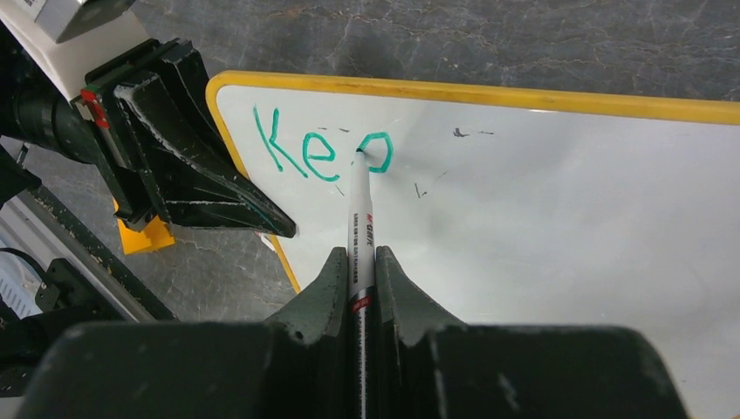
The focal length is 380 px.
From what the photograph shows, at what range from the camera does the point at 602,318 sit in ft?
0.652

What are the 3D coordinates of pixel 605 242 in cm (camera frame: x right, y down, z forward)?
(10.3, 1.4, 16.3)

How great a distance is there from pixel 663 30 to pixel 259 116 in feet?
0.926

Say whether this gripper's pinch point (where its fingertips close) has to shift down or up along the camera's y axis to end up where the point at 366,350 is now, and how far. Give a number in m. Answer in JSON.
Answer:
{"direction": "down", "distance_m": 0.019}

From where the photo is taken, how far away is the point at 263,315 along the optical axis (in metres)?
0.367

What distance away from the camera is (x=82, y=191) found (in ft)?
1.488

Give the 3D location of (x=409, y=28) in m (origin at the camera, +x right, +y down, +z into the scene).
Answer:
(0.036, -0.157, 0.322)

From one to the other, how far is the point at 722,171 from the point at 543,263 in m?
0.080

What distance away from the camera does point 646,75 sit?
264 millimetres

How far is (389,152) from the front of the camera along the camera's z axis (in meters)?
0.173

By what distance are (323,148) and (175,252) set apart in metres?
0.295

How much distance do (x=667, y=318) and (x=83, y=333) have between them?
230 mm

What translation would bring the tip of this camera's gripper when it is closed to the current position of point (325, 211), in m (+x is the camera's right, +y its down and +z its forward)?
(-0.024, -0.017, 0.074)

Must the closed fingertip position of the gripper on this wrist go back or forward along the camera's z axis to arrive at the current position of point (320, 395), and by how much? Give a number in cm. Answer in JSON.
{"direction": "back", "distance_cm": 8.9}

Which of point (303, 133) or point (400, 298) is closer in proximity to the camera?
point (400, 298)

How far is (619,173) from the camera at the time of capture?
13.8 centimetres

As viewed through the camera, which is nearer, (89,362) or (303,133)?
(89,362)

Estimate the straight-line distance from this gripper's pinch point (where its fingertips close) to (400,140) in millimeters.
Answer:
53

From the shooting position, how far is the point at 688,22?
0.256m

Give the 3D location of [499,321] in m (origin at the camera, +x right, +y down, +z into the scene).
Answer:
(0.083, 0.069, 0.236)

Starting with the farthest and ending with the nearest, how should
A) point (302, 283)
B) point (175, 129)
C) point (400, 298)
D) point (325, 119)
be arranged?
point (302, 283), point (175, 129), point (325, 119), point (400, 298)

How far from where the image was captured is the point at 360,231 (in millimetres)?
140

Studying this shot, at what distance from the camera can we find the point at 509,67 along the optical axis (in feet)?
0.967

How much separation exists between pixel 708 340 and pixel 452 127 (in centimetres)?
16.6

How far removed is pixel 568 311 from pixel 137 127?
0.814ft

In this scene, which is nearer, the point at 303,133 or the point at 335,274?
the point at 335,274

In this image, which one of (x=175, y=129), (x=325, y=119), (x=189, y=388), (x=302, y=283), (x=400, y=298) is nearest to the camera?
(x=189, y=388)
